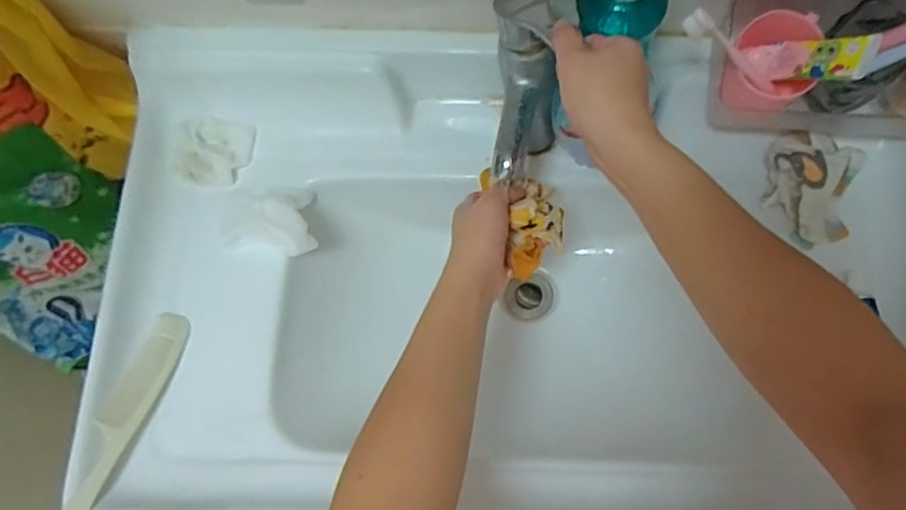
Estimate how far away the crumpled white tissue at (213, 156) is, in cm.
61.3
